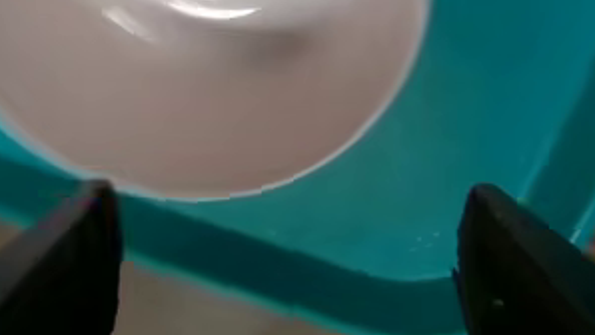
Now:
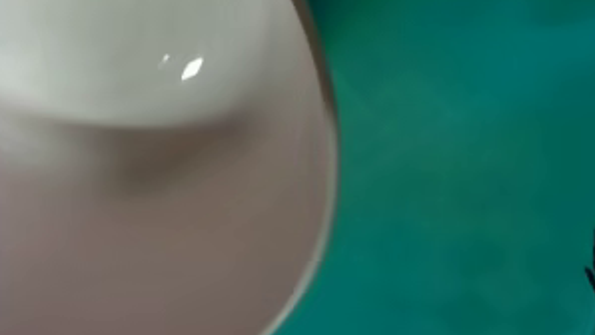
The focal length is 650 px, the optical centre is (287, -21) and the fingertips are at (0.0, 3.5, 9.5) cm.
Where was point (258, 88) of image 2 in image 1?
[315, 25]
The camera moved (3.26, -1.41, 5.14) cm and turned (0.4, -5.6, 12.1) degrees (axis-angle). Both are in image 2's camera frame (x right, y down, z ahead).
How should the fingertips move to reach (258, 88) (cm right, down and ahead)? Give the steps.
In image 1: (315, 25)
Lens distortion: small
With the camera's turn undone = (315, 25) rotated by (-0.4, 5.6, -12.1) degrees = (388, 16)
Shift in x = 388 - 258 = 130 px
Pixels from centre = 388 - 287 = 101 px
Depth = (focal length * move right - pixels from centre * move ahead) / shift = (650 * 3.26 - 101 * 5.14) / 130 = (2119 - 519.14) / 130 = 1599.86 / 130 = 12.3 cm
Right of the camera = (x - centre x) * depth / focal length = (258 - 287) * 12.3 / 650 = -0.5 cm
Down from the camera = (y - centre y) * depth / focal length = (88 - (-21)) * 12.3 / 650 = 2.1 cm
Offset = (right, down, depth) - fingertips = (-0.5, 2.1, 12.3) - (0.0, 3.5, 9.5) = (-0.5, -1.4, 2.8) cm
If I closed now, would that point be between the fingertips? no
